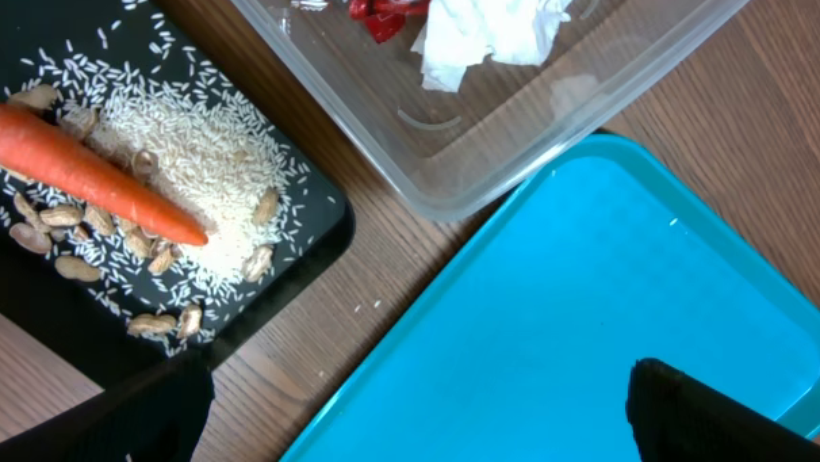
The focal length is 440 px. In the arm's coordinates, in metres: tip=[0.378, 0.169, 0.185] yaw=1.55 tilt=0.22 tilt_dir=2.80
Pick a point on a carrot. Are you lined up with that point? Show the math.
Carrot: at (30, 148)
Spot straight below the gripper: (398, 200)
Gap right in the image ≈ -0.192 m
Gap up in the image ≈ 0.034 m
Image right, in the arm's axes = (cos(yaw), sin(yaw)) = (cos(1.55), sin(1.55)) = (0.021, 1.000)
Image up, in the arm's axes = (-sin(yaw), cos(yaw)) = (-1.000, 0.021)
Move = gap right × image right + gap up × image up = -0.192 × (0.021, 1.000) + 0.034 × (-1.000, 0.021) = (-0.038, -0.191) m
New position = tip + move = (0.378, 0.169) + (-0.038, -0.191) = (0.340, -0.022) m
Length of the move = √((-0.038)² + (-0.191)²) = 0.195 m
Lined up (within 0.02 m)? 0.195 ≥ 0.02, so no
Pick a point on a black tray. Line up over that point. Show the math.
Black tray: at (48, 10)
Spot straight below the gripper: (398, 200)
Gap right in the image ≈ -0.190 m
Gap up in the image ≈ 0.106 m
Image right, in the arm's axes = (cos(yaw), sin(yaw)) = (cos(1.55), sin(1.55)) = (0.021, 1.000)
Image up, in the arm's axes = (-sin(yaw), cos(yaw)) = (-1.000, 0.021)
Move = gap right × image right + gap up × image up = -0.190 × (0.021, 1.000) + 0.106 × (-1.000, 0.021) = (-0.110, -0.188) m
New position = tip + move = (0.378, 0.169) + (-0.110, -0.188) = (0.268, -0.019) m
Length of the move = √((-0.110)² + (-0.188)²) = 0.218 m
Already lined up (within 0.02 m)? 0.218 ≥ 0.02, so no
